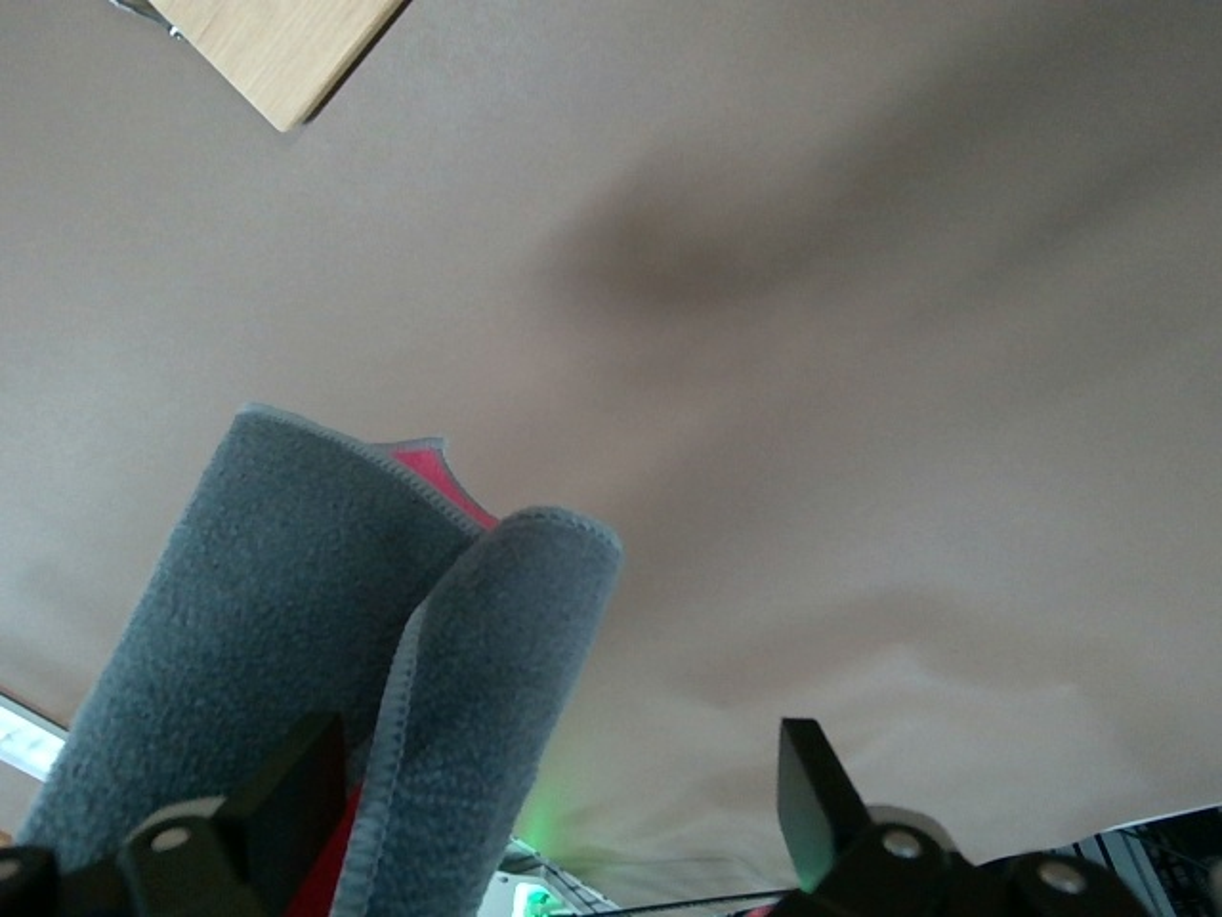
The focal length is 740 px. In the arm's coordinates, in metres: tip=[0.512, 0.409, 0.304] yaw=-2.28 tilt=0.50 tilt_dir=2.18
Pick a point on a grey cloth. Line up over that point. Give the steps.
Grey cloth: at (308, 549)
Where the gripper would land: (568, 722)
Offset right in the picture ≈ -0.064 m
Offset up in the picture ≈ 0.028 m
Picture right, in the arm's axes = (cos(yaw), sin(yaw)) = (cos(-2.28), sin(-2.28)) = (-0.651, -0.759)
Picture up, in the arm's axes = (-sin(yaw), cos(yaw)) = (0.759, -0.651)
Move = offset right × picture right + offset up × picture up = -0.064 × (-0.651, -0.759) + 0.028 × (0.759, -0.651) = (0.063, 0.030) m
Target = tip + move = (0.512, 0.409) + (0.063, 0.030) = (0.575, 0.439) m
Length of the move = √(0.063² + 0.030²) = 0.070 m
Lined up before moving (within 0.02 m)? 0.070 ≥ 0.02, so no
